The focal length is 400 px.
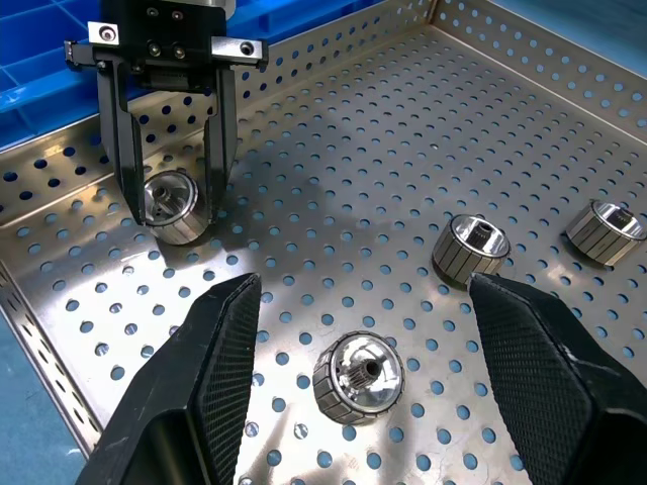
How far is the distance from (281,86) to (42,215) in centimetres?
17.9

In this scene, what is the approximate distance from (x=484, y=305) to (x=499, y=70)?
1.041 feet

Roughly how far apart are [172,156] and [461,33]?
285mm

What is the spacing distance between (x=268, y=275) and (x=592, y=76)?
30.3cm

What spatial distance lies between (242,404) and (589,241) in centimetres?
23.1

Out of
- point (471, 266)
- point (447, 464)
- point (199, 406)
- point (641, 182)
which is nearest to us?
point (199, 406)

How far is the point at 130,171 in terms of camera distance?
192 mm

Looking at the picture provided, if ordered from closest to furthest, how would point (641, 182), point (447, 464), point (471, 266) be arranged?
point (447, 464) < point (471, 266) < point (641, 182)

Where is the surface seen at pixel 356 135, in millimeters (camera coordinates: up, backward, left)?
(73, -277, -28)

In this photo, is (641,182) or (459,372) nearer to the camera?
(459,372)

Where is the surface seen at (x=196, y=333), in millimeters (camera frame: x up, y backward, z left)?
(-17, -72, 22)

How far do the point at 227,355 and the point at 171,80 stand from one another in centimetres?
16.8

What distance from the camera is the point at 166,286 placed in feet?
0.66

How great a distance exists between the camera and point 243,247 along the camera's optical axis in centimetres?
22.1

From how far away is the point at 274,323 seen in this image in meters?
0.20

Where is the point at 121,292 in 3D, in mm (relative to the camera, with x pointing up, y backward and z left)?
(-26, -197, 97)

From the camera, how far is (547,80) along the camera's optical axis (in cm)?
33.0

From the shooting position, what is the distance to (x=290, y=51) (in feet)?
0.92

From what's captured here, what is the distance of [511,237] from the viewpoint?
0.24 m

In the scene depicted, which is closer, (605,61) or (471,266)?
(471,266)

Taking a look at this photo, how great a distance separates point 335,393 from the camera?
163mm

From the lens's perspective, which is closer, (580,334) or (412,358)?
(580,334)

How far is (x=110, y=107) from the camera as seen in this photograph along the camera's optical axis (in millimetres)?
184
